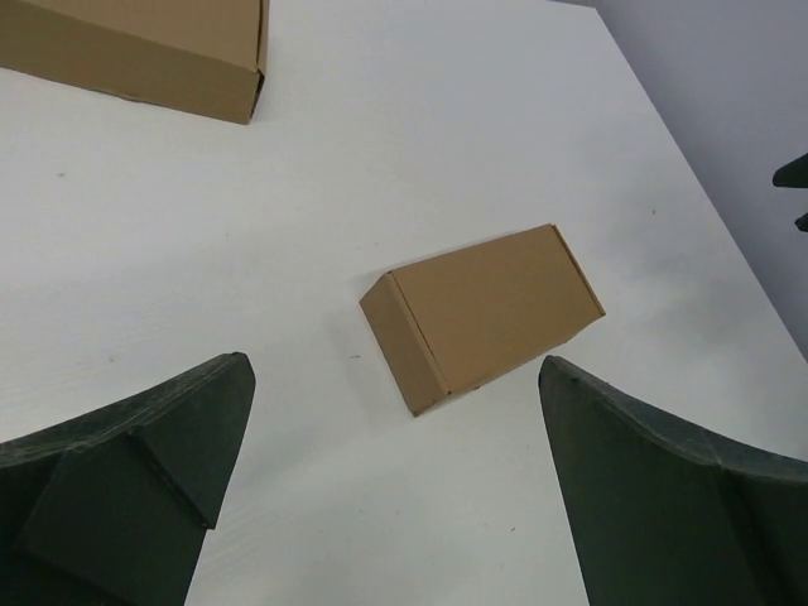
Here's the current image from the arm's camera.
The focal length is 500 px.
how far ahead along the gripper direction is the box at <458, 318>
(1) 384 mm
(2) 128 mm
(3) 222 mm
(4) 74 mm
(2) 128 mm
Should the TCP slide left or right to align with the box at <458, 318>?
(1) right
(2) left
(1) right
